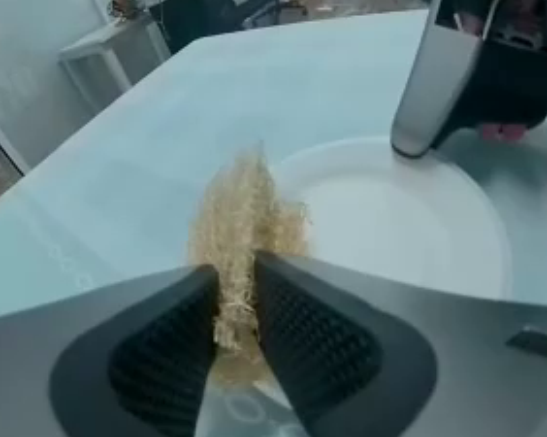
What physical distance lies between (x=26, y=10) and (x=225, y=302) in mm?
2020

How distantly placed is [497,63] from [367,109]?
0.394 feet

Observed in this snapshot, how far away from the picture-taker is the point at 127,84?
1.291 m

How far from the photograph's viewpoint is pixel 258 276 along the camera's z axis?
0.111 m

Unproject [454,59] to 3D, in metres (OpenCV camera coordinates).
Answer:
(0.100, -0.076, 0.131)

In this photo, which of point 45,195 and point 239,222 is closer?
point 239,222

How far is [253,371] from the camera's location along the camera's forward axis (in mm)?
124

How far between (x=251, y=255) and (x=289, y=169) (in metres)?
0.112

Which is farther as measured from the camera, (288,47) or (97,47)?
(97,47)

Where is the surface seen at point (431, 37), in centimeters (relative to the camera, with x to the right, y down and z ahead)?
(9.1, -9.1, 13.3)

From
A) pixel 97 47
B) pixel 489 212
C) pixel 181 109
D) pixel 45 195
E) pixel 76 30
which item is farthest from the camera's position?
pixel 76 30

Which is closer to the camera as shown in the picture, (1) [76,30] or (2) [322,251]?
(2) [322,251]

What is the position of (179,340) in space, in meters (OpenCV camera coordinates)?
(-0.027, 0.038, 0.090)

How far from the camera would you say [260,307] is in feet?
0.375

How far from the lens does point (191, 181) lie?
0.239 m

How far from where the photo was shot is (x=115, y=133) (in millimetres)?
320

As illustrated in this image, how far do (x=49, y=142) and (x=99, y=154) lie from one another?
1689mm

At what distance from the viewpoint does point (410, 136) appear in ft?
0.542

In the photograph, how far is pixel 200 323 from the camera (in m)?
0.102

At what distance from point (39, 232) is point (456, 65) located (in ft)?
1.123

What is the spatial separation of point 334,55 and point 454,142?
195mm

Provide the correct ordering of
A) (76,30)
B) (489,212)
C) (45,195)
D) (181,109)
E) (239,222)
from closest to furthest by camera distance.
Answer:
(239,222) → (489,212) → (45,195) → (181,109) → (76,30)

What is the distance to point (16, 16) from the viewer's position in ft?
3.262
